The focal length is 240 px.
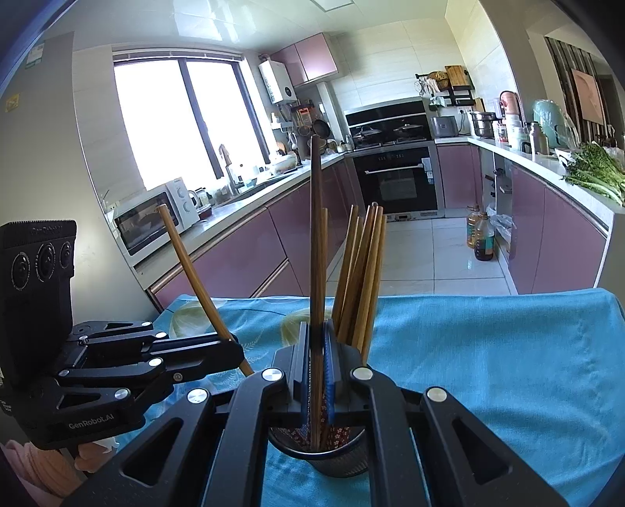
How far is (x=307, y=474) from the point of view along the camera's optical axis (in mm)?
165

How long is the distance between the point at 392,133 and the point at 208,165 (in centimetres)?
171.7

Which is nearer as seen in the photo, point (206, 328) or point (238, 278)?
point (206, 328)

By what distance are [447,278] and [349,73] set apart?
239.1cm

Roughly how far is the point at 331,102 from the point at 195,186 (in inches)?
72.26

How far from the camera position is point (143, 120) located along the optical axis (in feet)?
3.322

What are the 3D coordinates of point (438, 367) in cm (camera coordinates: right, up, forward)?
(13.5, -10.6, 22.1)

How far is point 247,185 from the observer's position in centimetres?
163.7

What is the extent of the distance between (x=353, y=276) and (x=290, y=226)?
1.212m

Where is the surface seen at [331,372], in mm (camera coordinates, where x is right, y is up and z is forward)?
(6, -36, 79)

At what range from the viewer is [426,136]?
1.858 metres

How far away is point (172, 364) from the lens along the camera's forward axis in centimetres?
9.4

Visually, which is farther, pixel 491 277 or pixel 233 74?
pixel 233 74

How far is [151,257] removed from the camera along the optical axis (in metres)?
0.784

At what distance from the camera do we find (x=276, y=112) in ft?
6.689

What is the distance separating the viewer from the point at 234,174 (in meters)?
1.582

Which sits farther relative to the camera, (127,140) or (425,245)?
(425,245)

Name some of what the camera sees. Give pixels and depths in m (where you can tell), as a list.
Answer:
- holder [340, 458]
- darker chopstick [316, 233]
- microwave [156, 218]
- oven [395, 183]: 2.089 m
